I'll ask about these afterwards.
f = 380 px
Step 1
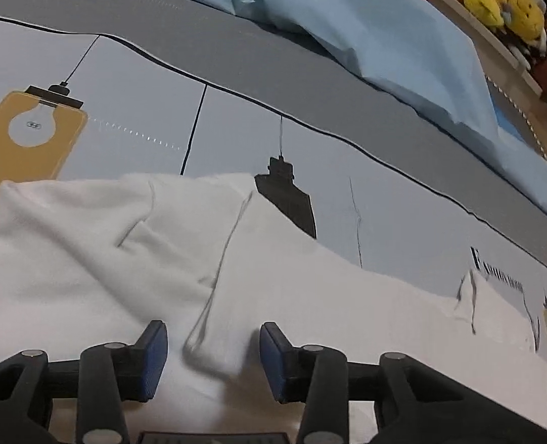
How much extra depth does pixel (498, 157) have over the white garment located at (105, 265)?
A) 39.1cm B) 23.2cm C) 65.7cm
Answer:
A)
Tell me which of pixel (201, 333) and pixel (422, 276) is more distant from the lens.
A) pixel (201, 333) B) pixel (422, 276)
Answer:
B)
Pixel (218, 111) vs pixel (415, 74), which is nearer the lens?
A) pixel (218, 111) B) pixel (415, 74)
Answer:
A)
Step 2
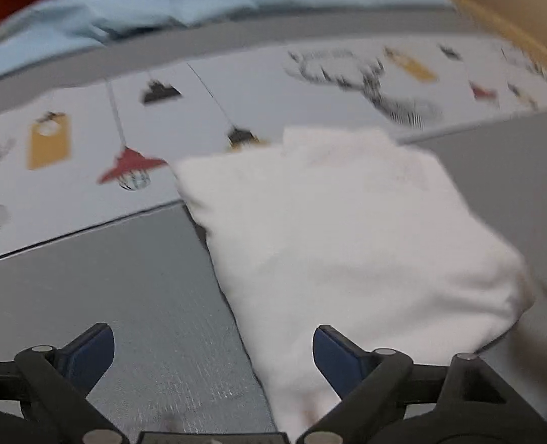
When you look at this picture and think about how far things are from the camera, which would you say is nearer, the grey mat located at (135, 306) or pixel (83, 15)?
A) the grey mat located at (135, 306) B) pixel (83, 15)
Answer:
A)
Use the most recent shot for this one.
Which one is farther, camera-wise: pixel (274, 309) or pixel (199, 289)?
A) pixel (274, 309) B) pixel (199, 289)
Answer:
B)
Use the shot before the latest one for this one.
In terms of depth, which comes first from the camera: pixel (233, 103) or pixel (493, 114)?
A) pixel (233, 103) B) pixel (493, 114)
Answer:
A)
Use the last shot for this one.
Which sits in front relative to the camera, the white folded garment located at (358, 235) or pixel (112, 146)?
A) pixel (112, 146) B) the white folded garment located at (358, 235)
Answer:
B)
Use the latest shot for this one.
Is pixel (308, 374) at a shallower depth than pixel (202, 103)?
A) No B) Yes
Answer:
B)
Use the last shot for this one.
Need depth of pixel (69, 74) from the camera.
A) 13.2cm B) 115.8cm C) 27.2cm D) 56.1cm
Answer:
D)
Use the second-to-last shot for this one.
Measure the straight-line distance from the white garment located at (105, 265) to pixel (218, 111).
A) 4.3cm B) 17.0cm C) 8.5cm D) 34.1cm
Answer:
B)
